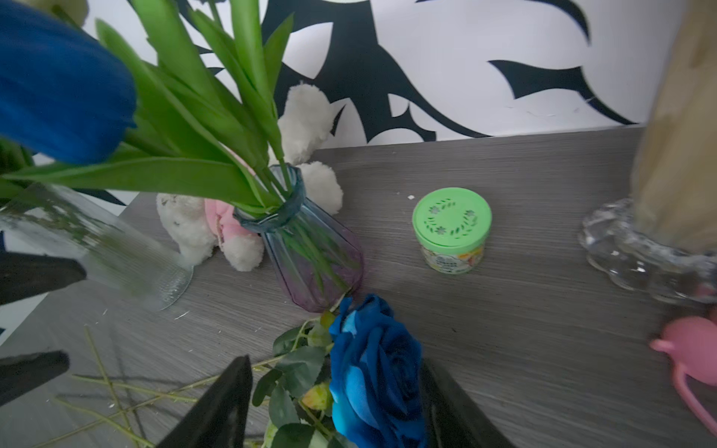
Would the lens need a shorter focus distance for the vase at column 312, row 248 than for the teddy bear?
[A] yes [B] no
A

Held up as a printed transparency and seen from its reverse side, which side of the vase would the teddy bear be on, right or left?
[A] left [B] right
B

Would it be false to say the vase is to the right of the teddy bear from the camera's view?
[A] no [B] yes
A

